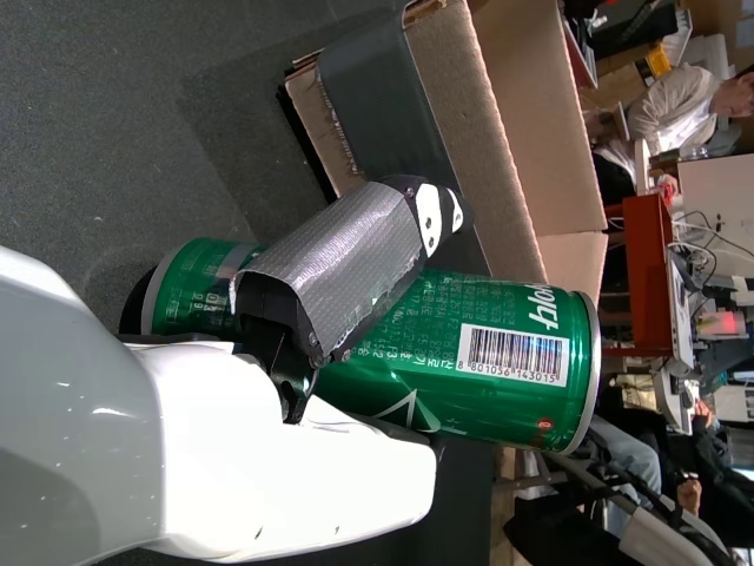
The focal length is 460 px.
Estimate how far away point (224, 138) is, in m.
0.196
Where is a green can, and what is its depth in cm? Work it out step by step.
Pixel: (449, 347)
Endpoints: (449, 432), (475, 276)
Apparent size = √((475 − 449)² + (432 − 276)²) = 158 px
True size ≈ 4.5 cm
Depth = focal length × true size / apparent size = 460 × 4.5 / 158 = 13.1 cm
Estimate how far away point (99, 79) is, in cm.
15.7
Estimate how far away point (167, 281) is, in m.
0.142
